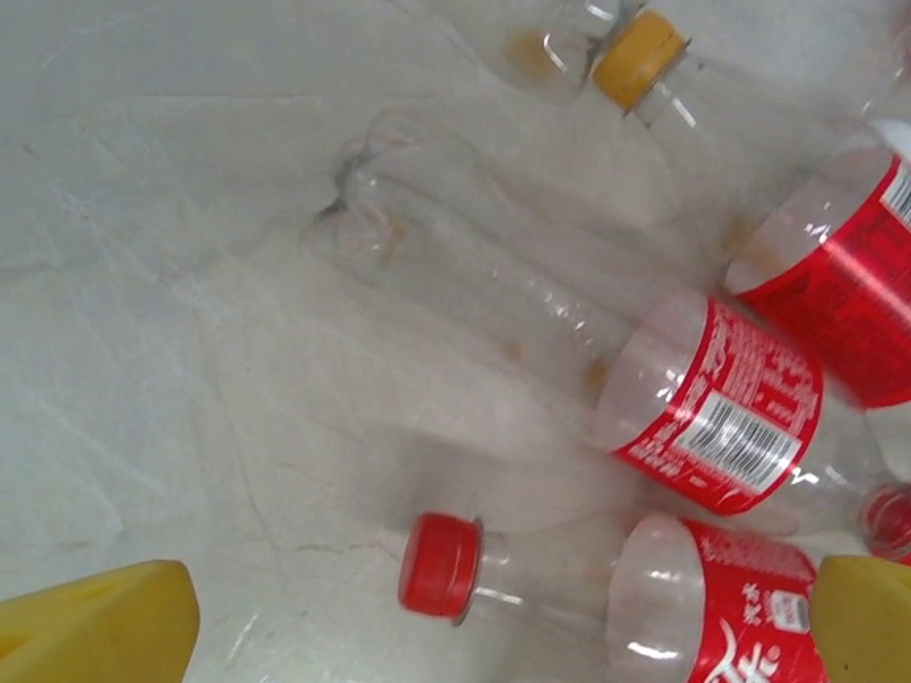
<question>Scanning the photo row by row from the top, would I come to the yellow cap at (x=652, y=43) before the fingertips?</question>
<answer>Yes.</answer>
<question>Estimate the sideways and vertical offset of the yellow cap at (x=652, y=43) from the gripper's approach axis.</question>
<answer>Shift 5.1 cm right and 7.6 cm up.</answer>
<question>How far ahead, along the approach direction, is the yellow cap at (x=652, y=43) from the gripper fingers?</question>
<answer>The yellow cap at (x=652, y=43) is 16.0 cm ahead.</answer>
